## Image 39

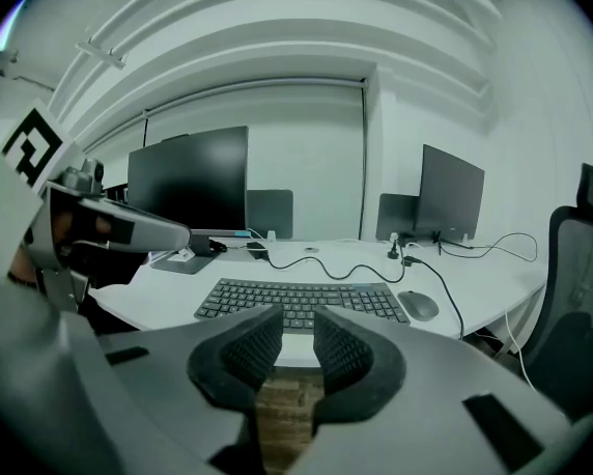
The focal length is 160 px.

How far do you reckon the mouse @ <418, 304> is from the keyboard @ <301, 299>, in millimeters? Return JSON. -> {"estimate_mm": 256}
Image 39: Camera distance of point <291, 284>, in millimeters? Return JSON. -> {"estimate_mm": 368}
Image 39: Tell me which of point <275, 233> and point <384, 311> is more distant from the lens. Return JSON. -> {"estimate": "point <275, 233>"}
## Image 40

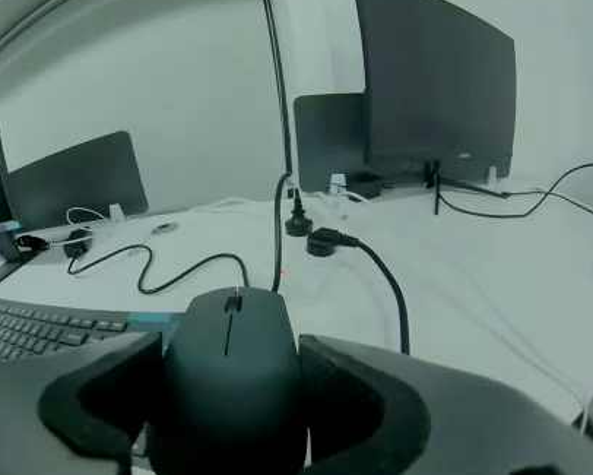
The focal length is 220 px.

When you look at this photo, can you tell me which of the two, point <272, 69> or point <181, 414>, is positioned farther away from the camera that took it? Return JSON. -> {"estimate": "point <272, 69>"}
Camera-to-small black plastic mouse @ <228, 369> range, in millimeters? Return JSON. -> {"estimate_mm": 72}
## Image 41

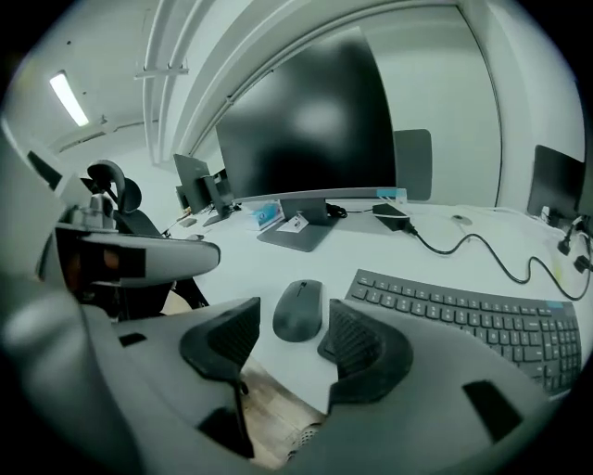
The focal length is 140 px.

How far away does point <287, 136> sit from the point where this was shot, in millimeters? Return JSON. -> {"estimate_mm": 273}
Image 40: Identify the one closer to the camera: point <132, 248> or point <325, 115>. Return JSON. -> {"estimate": "point <132, 248>"}
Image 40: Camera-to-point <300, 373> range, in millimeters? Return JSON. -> {"estimate_mm": 86}
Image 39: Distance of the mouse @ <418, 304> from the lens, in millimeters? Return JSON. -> {"estimate_mm": 270}
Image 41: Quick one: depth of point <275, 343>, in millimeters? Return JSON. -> {"estimate_mm": 156}
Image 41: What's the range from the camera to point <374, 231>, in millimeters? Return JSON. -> {"estimate_mm": 333}
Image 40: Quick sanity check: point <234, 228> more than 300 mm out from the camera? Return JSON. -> {"estimate": true}
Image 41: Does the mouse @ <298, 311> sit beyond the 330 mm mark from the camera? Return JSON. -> {"estimate": false}
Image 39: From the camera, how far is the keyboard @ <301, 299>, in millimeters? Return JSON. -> {"estimate_mm": 317}
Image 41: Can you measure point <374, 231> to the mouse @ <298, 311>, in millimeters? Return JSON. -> {"estimate_mm": 282}
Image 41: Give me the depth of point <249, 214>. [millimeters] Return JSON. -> {"estimate_mm": 520}
